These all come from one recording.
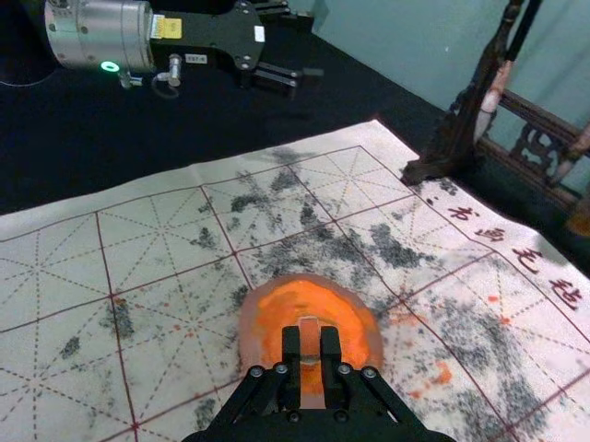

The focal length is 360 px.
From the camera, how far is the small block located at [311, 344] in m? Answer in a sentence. From the viewpoint of this photo, the small block located at [311, 344] is 0.153m away.
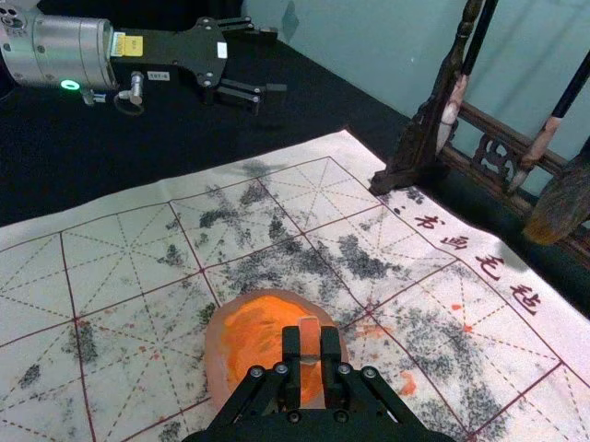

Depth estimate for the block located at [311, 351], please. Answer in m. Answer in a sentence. In camera coordinates, the block located at [311, 351] has a depth of 0.159m.
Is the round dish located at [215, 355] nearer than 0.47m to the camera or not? Yep
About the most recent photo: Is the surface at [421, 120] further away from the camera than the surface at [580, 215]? Yep
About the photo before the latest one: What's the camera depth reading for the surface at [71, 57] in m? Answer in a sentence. The surface at [71, 57] sits 0.295m from the camera.
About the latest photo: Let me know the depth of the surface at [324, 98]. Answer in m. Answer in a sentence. The surface at [324, 98] sits 0.556m from the camera.
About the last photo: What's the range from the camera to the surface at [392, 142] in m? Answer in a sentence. The z-distance from the camera to the surface at [392, 142] is 0.469m.
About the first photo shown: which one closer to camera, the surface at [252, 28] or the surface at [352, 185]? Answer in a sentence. Of the surface at [352, 185] and the surface at [252, 28], the one nearer the lens is the surface at [252, 28].
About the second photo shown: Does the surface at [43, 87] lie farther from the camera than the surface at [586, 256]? Yep
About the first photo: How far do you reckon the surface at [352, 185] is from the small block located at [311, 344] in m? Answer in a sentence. As the crow flies, the surface at [352, 185] to the small block located at [311, 344] is 0.249m.
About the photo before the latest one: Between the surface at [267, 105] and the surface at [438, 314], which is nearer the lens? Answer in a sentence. Checking the surface at [438, 314] against the surface at [267, 105], the one with less depth is the surface at [438, 314].
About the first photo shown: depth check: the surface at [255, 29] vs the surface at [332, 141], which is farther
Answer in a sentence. Comparing the surface at [332, 141] and the surface at [255, 29], the more distant object is the surface at [332, 141].
